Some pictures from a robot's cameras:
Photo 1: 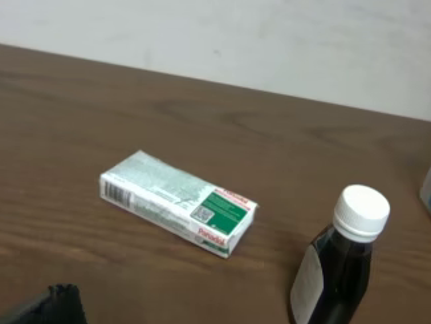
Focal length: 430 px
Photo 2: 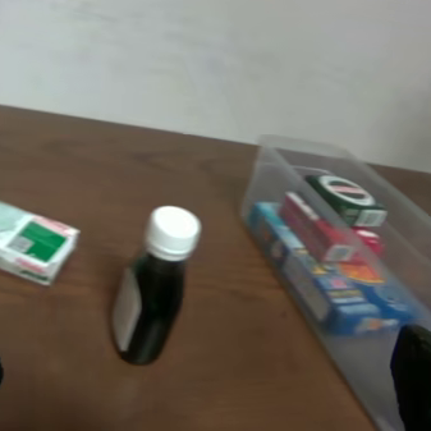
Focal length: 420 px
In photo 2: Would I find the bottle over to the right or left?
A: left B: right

A

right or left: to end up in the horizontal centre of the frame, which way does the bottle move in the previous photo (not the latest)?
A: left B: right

A

